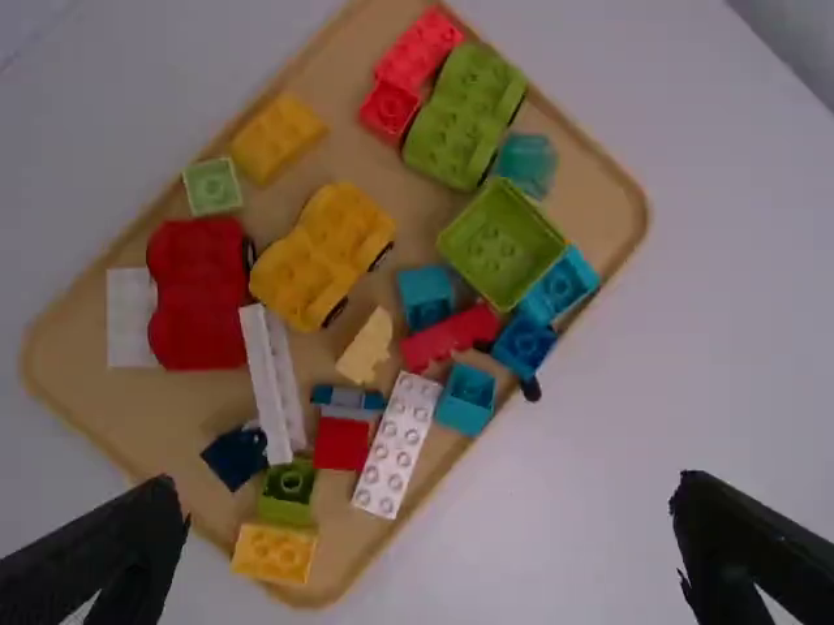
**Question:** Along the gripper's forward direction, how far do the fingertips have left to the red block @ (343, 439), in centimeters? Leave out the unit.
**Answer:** 18.8

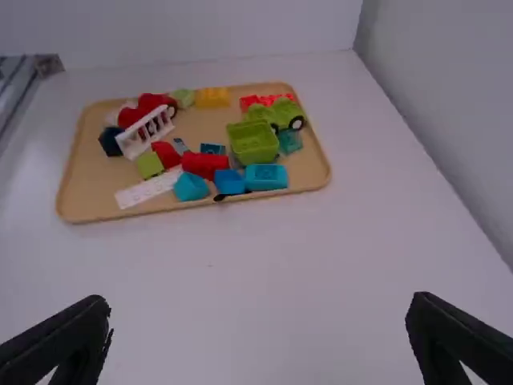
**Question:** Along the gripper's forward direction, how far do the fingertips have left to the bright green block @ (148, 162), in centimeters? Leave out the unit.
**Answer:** 34.7

